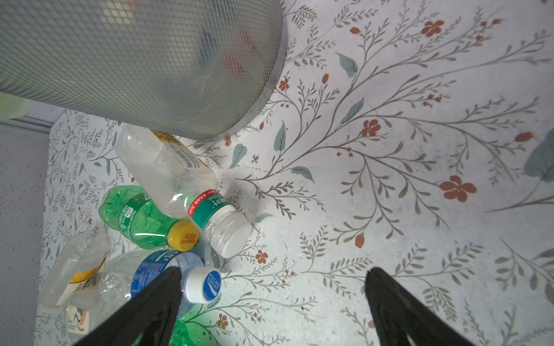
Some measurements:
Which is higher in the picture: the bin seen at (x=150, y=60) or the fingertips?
the bin seen at (x=150, y=60)
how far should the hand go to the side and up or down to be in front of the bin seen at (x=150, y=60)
left by 8.5 cm and up by 9.0 cm
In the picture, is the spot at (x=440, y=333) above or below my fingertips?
below
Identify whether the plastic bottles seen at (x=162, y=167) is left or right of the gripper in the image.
left
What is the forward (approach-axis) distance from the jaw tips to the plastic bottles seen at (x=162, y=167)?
12.9 cm
